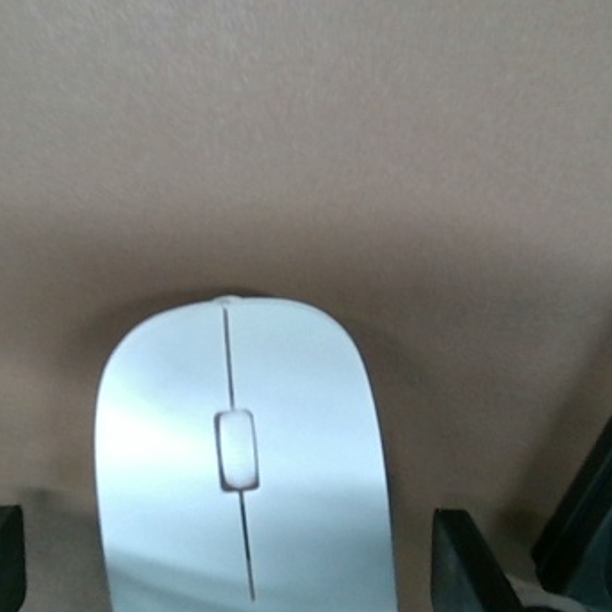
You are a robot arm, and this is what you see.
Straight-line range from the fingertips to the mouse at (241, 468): 3 centimeters.
